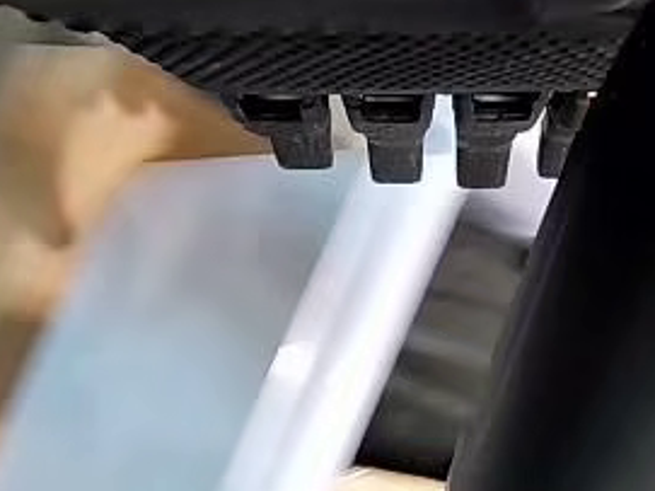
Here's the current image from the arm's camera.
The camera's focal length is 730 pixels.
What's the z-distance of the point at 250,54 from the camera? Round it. 0.09 meters
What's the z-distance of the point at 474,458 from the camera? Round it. 0.07 meters
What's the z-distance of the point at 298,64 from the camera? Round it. 0.09 meters
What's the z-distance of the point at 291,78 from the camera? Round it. 0.10 meters
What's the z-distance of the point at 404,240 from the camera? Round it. 0.25 meters
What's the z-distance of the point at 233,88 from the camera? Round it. 0.10 meters
